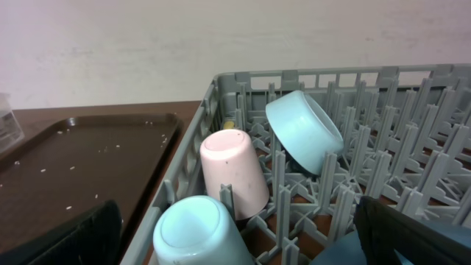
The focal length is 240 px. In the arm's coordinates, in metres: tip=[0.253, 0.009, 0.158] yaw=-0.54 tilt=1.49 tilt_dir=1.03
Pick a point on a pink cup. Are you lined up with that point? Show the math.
Pink cup: at (229, 159)
Where the gripper would land if it went straight down: below the picture
Offset right in the picture ≈ -0.010 m
Offset up in the picture ≈ 0.129 m
Picture right, in the arm's axes = (cos(yaw), sin(yaw)) = (cos(-0.54), sin(-0.54)) = (0.858, -0.514)
Picture up, in the arm's axes = (-sin(yaw), cos(yaw)) = (0.514, 0.858)
Move = offset right × picture right + offset up × picture up = -0.010 × (0.858, -0.514) + 0.129 × (0.514, 0.858) = (0.058, 0.116) m
New position = tip + move = (0.253, 0.009) + (0.058, 0.116) = (0.311, 0.125) m
Length of the move = √(0.058² + 0.116²) = 0.130 m
Lined up (within 0.02 m)? 0.130 ≥ 0.02, so no
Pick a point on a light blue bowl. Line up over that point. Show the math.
Light blue bowl: at (303, 126)
Where the gripper would land if it went straight down: below the picture
Offset right in the picture ≈ 0.075 m
Offset up in the picture ≈ 0.178 m
Picture right, in the arm's axes = (cos(yaw), sin(yaw)) = (cos(-0.54), sin(-0.54)) = (0.858, -0.514)
Picture up, in the arm's axes = (-sin(yaw), cos(yaw)) = (0.514, 0.858)
Move = offset right × picture right + offset up × picture up = 0.075 × (0.858, -0.514) + 0.178 × (0.514, 0.858) = (0.156, 0.114) m
New position = tip + move = (0.253, 0.009) + (0.156, 0.114) = (0.409, 0.123) m
Length of the move = √(0.156² + 0.114²) = 0.193 m
Lined up to begin with (within 0.02 m)? 0.193 ≥ 0.02, so no
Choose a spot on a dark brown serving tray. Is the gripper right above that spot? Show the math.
Dark brown serving tray: at (113, 146)
Where the gripper would land if it went straight down: below the picture
Offset right in the picture ≈ -0.246 m
Offset up in the picture ≈ 0.318 m
Picture right, in the arm's axes = (cos(yaw), sin(yaw)) = (cos(-0.54), sin(-0.54)) = (0.858, -0.514)
Picture up, in the arm's axes = (-sin(yaw), cos(yaw)) = (0.514, 0.858)
Move = offset right × picture right + offset up × picture up = -0.246 × (0.858, -0.514) + 0.318 × (0.514, 0.858) = (-0.048, 0.399) m
New position = tip + move = (0.253, 0.009) + (-0.048, 0.399) = (0.205, 0.408) m
Length of the move = √((-0.048)² + 0.399²) = 0.402 m
Lined up (within 0.02 m)? 0.402 ≥ 0.02, so no
